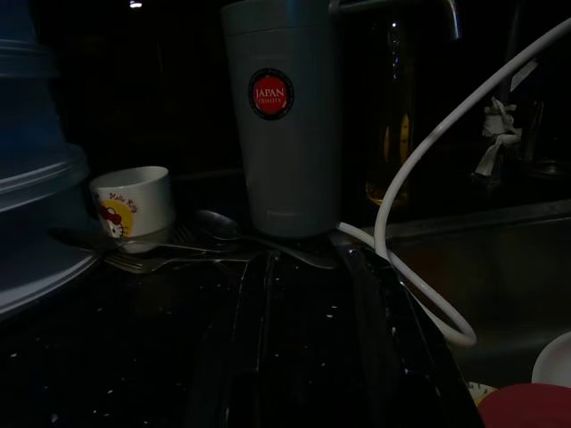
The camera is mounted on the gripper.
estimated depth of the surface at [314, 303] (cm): 30.2
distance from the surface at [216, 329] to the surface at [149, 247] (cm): 34.8
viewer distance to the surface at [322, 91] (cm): 35.0
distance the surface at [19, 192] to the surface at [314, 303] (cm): 25.7
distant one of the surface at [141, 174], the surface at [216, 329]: surface at [141, 174]
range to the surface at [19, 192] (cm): 29.4
